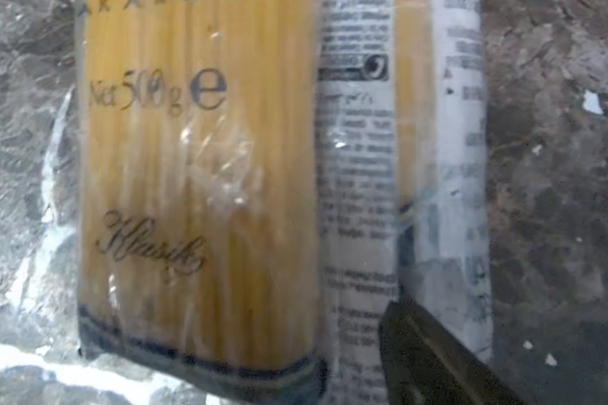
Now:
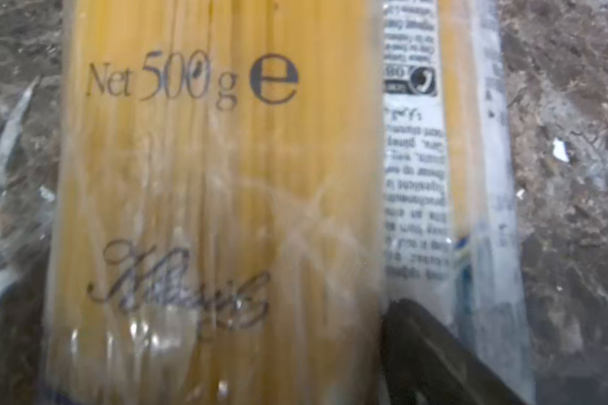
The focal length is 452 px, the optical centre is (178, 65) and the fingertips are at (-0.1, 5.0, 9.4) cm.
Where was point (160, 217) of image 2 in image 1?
[136, 196]
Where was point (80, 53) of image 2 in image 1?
[85, 73]
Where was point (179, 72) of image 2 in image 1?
[146, 86]
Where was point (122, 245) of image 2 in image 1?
[113, 215]
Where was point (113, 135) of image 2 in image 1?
[106, 136]
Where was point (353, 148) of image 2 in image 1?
[271, 141]
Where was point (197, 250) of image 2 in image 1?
[159, 219]
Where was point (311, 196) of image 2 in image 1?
[235, 180]
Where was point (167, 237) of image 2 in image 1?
[141, 210]
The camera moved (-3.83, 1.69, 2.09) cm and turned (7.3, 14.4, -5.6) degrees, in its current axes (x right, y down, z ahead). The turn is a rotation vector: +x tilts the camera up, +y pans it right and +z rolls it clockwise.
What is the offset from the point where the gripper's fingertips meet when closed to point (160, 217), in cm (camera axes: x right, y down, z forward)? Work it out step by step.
In image 1: (136, 196)
Lens distortion: small
With the camera's turn undone = (136, 196) rotated by (-7.3, -14.4, 5.6) degrees = (-7, 261)
Shift in x = -7 − 160 = -167 px
Pixels from centre = -7 − 178 = -185 px
Depth = (focal length × move right − pixels from centre × move ahead) ÷ shift = (452 × (-3.83) − (-185) × 2.09) ÷ (-167) = (-1731.16 − (-386.65)) ÷ (-167) = -1344.51 ÷ (-167) = 8.1 cm
Right of the camera ≈ -0.3 cm
Down from the camera ≈ 2.5 cm
Offset = (right, down, depth) − fingertips = (-0.3, 2.5, 8.1) − (-0.1, 5.0, 9.4) = (-0.2, -2.5, -1.3) cm
Between the fingers? no
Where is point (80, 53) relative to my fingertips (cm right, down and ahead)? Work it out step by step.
In image 1: (85, 73)
Lens distortion: small
With the camera's turn undone = (85, 73) rotated by (-7.3, -14.4, 5.6) degrees = (-48, 119)
Shift in x = -48 − 80 = -128 px
Pixels from centre = -48 − 178 = -226 px
Depth = (focal length × move right − pixels from centre × move ahead) ÷ shift = (452 × (-3.83) − (-226) × 2.09) ÷ (-128) = (-1731.16 − (-472.34)) ÷ (-128) = -1258.82 ÷ (-128) = 9.8 cm
Right of the camera = (x − centre x) × depth ÷ focal length = (80 − 178) × 9.8 ÷ 452 = -2.1 cm
Down from the camera = (y − centre y) × depth ÷ focal length = (53 − 65) × 9.8 ÷ 452 = -0.3 cm
Offset = (right, down, depth) − fingertips = (-2.1, -0.3, 9.8) − (-0.1, 5.0, 9.4) = (-2.0, -5.3, 0.4) cm
Between the fingers? no
